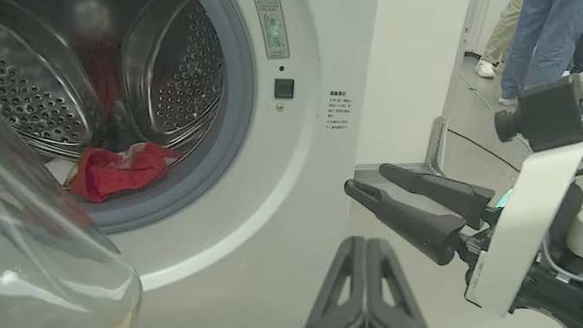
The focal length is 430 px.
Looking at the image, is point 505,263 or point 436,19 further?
point 436,19

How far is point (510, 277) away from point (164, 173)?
42.5cm

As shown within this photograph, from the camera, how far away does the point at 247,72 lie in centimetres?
44.0

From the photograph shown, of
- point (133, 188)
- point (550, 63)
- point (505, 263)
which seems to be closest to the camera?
point (505, 263)

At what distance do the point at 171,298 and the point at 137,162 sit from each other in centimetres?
16.6

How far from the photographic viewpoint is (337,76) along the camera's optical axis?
453 millimetres

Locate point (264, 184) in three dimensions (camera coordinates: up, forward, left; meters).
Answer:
(-0.025, 0.511, 0.029)

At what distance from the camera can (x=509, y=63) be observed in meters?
1.961

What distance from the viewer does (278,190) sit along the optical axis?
1.683 ft

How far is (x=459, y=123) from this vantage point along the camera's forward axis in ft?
5.595

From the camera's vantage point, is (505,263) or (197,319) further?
(197,319)

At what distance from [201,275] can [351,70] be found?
0.979 feet

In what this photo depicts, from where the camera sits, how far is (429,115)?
1189 mm

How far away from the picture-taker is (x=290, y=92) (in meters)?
0.465

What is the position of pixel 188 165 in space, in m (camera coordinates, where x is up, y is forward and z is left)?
(-0.003, 0.506, 0.113)

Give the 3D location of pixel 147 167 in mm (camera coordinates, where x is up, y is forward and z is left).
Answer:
(-5, 525, 163)

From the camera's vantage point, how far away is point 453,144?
151.2 centimetres

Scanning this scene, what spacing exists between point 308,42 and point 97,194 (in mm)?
289

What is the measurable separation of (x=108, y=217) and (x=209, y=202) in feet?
0.332

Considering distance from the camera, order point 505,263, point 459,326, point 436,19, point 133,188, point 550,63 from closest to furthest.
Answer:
point 505,263 → point 133,188 → point 459,326 → point 436,19 → point 550,63

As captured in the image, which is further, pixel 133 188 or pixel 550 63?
pixel 550 63

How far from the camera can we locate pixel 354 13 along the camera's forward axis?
425 millimetres

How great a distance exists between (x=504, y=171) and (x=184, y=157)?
1190 millimetres
